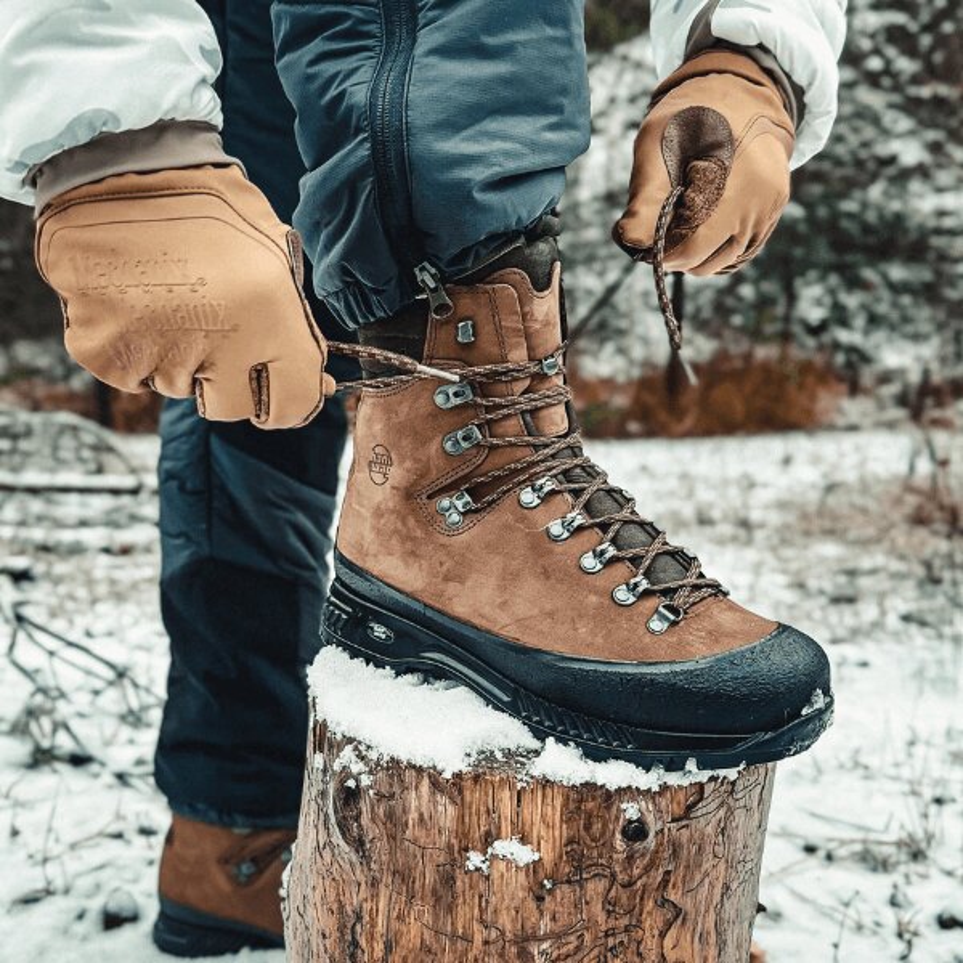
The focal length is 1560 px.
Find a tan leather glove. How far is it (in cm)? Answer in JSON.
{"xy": [186, 294], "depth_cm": 80.6}
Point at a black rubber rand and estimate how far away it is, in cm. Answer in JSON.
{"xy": [601, 692], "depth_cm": 87.3}
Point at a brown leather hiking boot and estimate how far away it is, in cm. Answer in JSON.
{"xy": [544, 552], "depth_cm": 91.3}
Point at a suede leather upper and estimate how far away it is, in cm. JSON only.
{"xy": [504, 533], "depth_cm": 91.8}
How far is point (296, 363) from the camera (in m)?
0.840
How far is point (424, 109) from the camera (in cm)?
84.2
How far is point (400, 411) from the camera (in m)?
0.933
